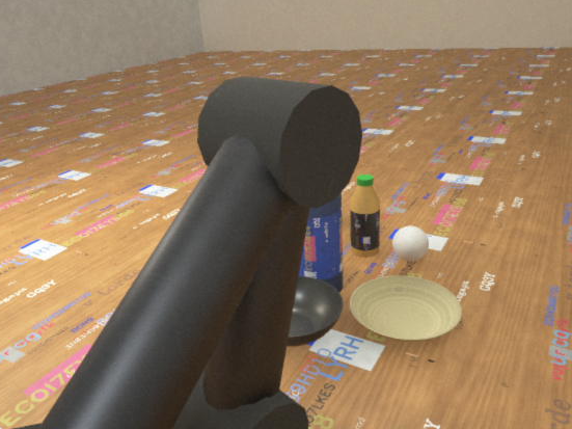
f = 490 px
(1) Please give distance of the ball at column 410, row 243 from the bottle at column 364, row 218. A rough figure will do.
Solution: 9 centimeters
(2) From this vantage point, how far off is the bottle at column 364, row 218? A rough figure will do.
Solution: 92 centimeters
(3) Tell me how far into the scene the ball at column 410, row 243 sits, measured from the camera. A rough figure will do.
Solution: 89 centimeters
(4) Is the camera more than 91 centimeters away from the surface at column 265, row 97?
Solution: Nope
